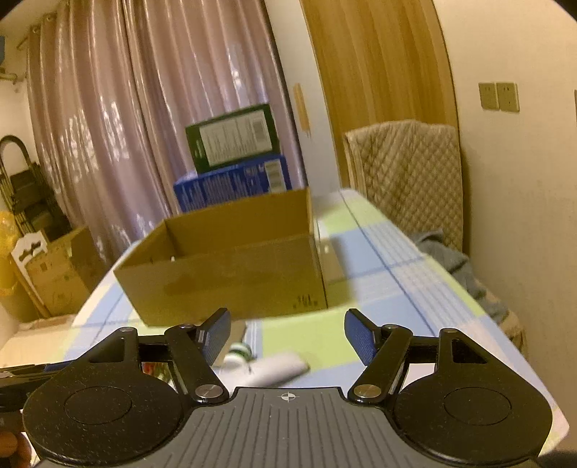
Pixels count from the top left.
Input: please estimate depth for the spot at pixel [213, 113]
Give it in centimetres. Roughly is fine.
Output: 141
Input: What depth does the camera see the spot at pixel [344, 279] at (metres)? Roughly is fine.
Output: 0.45
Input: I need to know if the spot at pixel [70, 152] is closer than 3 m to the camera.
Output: Yes
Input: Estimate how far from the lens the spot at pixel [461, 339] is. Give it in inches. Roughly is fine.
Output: 3
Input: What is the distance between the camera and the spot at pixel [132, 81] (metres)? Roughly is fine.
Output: 1.23
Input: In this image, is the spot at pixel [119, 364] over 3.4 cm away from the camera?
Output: Yes
